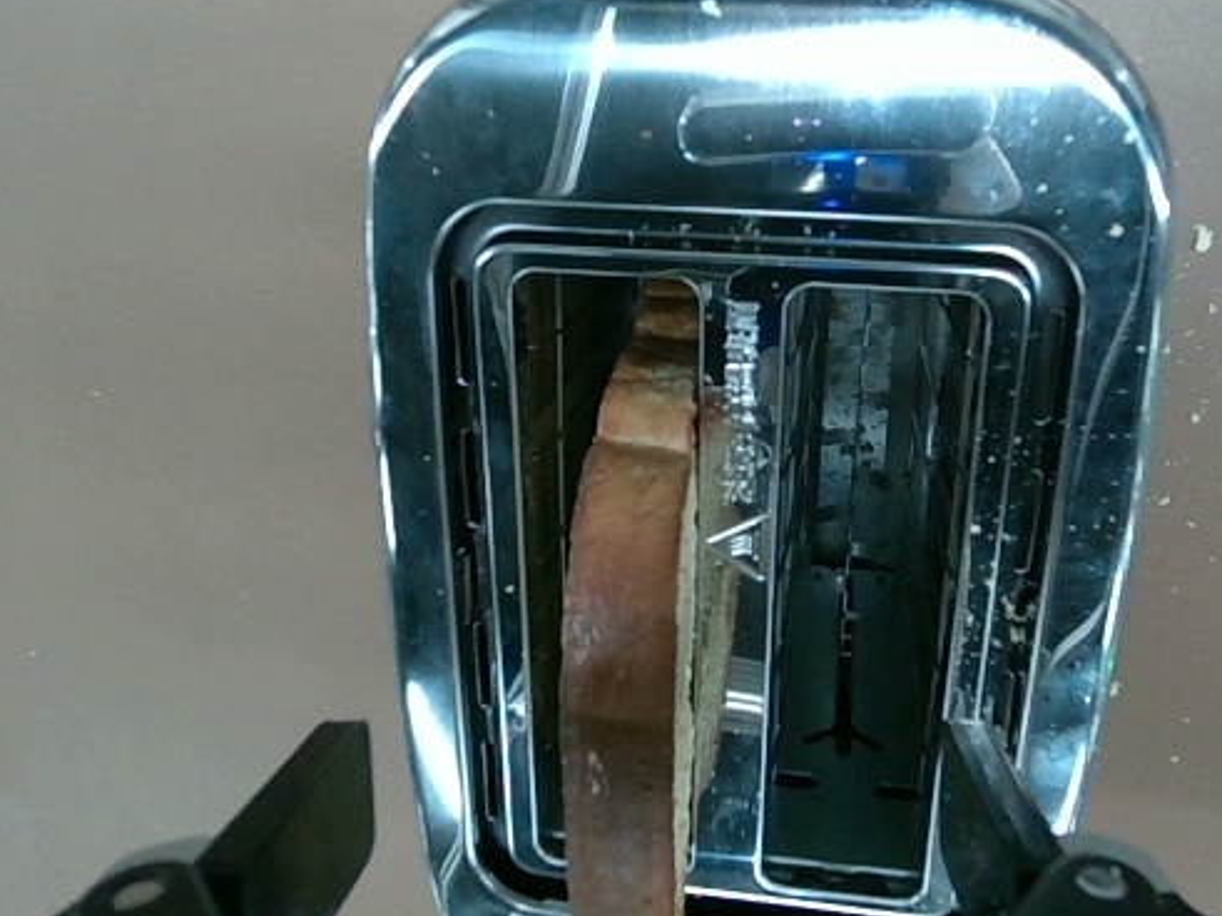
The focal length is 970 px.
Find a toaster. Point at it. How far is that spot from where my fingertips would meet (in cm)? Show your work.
Where the fingertips would meet: at (659, 741), depth ≈ 16.4 cm
Toaster: at (892, 165), depth ≈ 16.3 cm
Forward = object depth - fingertip depth = 16.3 - 16.4 = -0.1 cm
Right of the fingertips ≈ 4.0 cm
Down from the fingertips ≈ -9.8 cm
Straight-line distance = sqrt(forward^2 + right^2 + down^2) = sqrt((-0.1)^2 + 4.0^2 + (-9.8)^2) = 10.6 cm
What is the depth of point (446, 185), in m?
0.175
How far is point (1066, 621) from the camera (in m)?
0.187
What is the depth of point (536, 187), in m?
0.172
